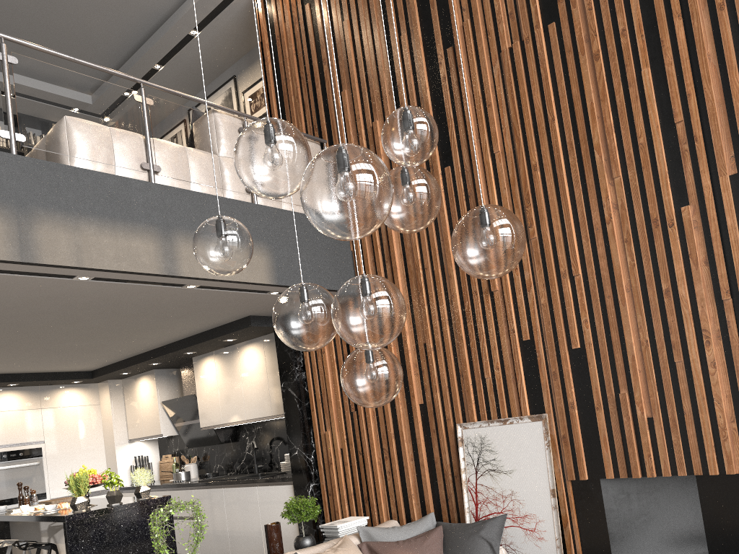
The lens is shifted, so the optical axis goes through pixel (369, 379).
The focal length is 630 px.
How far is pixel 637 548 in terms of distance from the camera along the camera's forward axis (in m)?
3.98

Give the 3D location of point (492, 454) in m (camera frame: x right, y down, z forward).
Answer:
(0.86, 0.53, 4.43)

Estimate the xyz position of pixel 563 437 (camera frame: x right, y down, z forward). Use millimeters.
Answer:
(1266, 376, 4113)

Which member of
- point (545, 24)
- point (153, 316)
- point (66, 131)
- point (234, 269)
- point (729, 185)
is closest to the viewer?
point (234, 269)

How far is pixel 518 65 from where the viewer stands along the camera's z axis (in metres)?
4.21

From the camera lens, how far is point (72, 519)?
4.89 meters

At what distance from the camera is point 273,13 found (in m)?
5.86

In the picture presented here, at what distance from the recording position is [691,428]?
11.8 ft

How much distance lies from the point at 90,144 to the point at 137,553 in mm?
3192

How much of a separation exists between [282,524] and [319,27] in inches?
175

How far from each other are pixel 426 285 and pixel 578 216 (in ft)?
4.10

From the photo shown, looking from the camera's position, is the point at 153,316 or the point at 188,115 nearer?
the point at 188,115

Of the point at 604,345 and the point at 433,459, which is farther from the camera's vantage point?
the point at 433,459

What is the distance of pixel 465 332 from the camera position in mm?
4610

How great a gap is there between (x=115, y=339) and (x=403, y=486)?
3.08 m

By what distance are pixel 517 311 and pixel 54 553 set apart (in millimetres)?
4629

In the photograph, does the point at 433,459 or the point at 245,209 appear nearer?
the point at 245,209

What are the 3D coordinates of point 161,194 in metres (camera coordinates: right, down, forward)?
(-1.34, -1.19, 4.06)

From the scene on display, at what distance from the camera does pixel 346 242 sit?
5291mm

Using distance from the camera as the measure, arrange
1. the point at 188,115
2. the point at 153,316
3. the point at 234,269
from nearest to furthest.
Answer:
the point at 234,269 < the point at 188,115 < the point at 153,316

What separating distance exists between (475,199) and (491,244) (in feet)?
8.97

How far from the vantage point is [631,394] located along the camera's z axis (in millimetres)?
3831

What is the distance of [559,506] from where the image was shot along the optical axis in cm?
417
